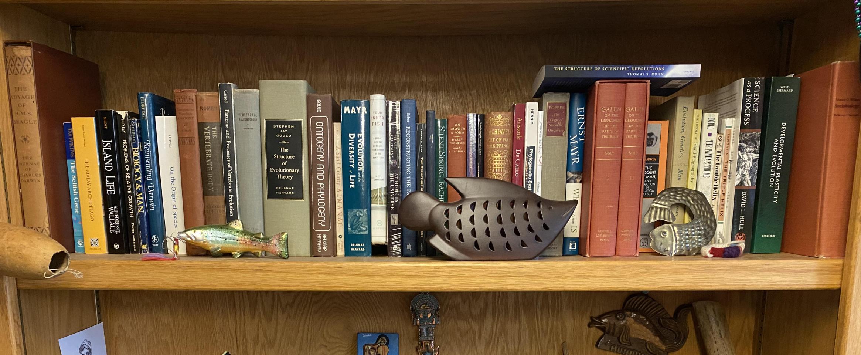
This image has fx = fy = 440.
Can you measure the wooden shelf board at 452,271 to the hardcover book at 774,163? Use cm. 48.9
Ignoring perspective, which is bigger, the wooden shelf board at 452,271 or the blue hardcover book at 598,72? wooden shelf board
